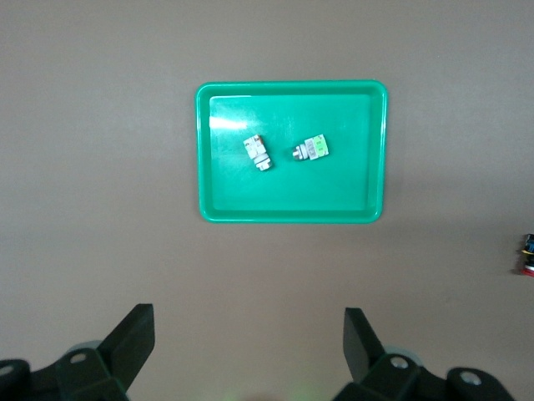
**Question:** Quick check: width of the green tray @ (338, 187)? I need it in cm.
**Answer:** About 33.3 centimeters across.

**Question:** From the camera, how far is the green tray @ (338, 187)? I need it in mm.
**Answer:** Roughly 611 millimeters.

